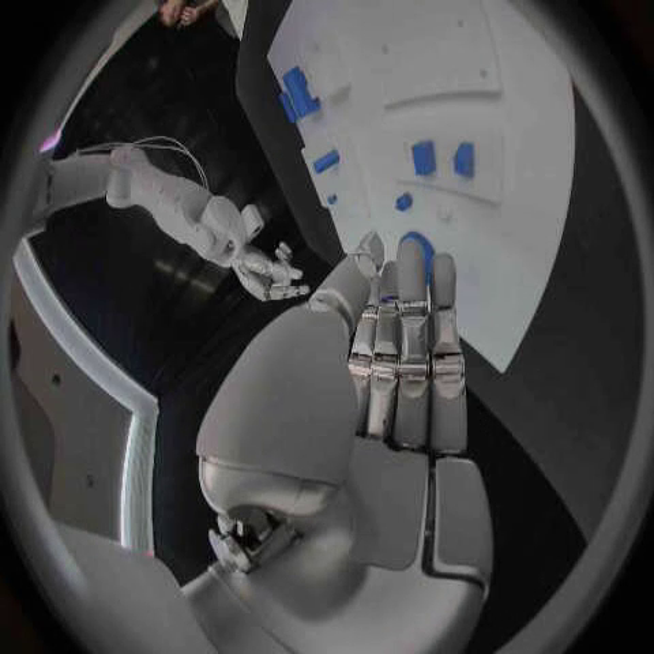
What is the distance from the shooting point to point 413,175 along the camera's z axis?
15.3 centimetres

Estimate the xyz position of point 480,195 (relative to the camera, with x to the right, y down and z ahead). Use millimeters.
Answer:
(122, -86, 107)

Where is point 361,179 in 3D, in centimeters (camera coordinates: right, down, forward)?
(4.4, -16.6, 22.7)

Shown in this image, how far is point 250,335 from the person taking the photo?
1.122 metres

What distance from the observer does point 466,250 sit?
15.0 centimetres

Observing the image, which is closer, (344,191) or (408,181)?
(408,181)

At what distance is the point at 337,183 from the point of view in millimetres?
282

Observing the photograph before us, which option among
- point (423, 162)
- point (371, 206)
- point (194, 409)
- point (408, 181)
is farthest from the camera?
point (194, 409)

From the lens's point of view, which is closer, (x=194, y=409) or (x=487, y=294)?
(x=487, y=294)

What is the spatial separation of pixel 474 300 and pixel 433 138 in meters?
0.141

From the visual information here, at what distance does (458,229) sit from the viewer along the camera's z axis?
0.482 ft

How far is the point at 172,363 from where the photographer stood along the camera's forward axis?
1.369 m

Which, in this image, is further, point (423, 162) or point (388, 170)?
point (388, 170)

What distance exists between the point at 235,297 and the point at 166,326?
2.089 ft

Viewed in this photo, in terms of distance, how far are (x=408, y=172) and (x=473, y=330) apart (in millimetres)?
167

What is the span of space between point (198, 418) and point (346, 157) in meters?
1.387

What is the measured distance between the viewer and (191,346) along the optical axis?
4.542 ft

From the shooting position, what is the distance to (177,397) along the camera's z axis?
1.283 metres

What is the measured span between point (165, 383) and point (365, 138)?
7.229ft

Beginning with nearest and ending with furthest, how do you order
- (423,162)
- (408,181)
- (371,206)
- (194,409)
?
(423,162) < (408,181) < (371,206) < (194,409)

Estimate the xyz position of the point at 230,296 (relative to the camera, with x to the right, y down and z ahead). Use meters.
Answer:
(-0.783, -0.203, 1.347)

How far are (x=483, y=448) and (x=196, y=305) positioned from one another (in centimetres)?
175.1

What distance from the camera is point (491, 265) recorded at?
132mm
